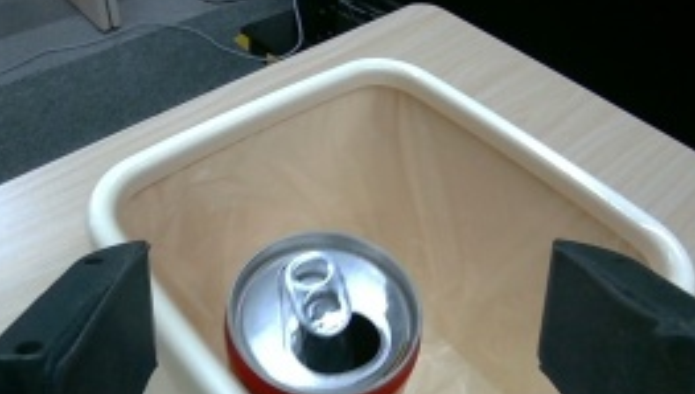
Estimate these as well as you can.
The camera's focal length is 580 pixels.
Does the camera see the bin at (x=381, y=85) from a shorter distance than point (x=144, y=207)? no
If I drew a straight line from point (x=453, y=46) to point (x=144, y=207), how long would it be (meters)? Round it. 0.41 meters
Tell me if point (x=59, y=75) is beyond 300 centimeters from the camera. no
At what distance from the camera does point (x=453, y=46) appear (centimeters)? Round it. 54 centimeters
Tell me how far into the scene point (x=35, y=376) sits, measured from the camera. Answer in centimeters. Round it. 6 centimeters
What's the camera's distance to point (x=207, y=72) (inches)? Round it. 60 inches
